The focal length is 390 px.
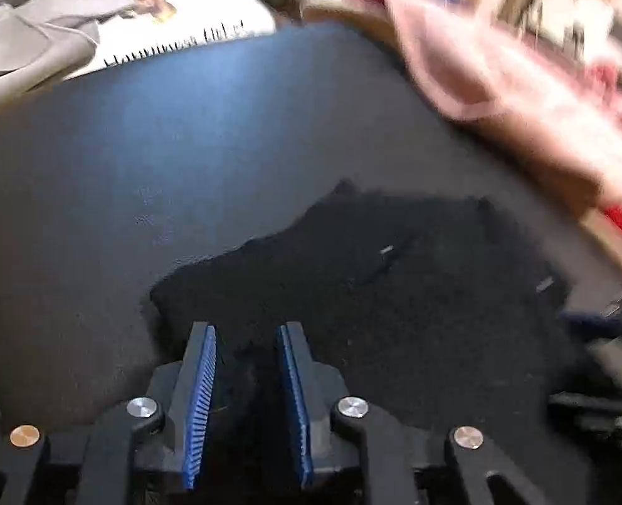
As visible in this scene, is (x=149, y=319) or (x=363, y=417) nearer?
(x=363, y=417)

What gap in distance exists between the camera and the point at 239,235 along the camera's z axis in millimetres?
210

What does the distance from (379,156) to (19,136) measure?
0.27 meters

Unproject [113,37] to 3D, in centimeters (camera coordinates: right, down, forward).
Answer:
(-28.1, -31.9, 44.7)

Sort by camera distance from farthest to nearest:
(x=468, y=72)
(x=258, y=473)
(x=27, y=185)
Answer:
(x=468, y=72) → (x=27, y=185) → (x=258, y=473)

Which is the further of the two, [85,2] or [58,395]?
[85,2]

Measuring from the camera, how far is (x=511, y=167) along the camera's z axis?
34.2 centimetres

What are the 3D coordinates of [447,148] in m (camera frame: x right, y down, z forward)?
(0.126, -0.090, 0.324)

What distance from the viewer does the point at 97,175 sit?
0.20 metres

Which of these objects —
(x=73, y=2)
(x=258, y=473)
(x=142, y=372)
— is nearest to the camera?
(x=258, y=473)

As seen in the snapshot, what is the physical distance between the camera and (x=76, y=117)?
229mm

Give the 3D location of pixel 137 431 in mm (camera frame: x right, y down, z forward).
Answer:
(-32, 36, 64)

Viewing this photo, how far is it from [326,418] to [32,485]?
0.06 meters

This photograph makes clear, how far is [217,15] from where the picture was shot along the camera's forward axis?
562 mm

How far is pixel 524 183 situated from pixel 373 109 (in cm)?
16.7

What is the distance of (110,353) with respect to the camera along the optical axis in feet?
0.50

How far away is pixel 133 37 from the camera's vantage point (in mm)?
468

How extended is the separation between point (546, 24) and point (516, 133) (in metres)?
2.56

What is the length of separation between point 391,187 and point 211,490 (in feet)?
0.72

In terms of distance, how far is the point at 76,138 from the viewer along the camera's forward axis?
0.715ft

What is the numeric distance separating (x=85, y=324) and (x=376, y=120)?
0.899 feet

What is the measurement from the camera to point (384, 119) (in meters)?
0.32

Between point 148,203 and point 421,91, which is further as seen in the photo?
point 421,91
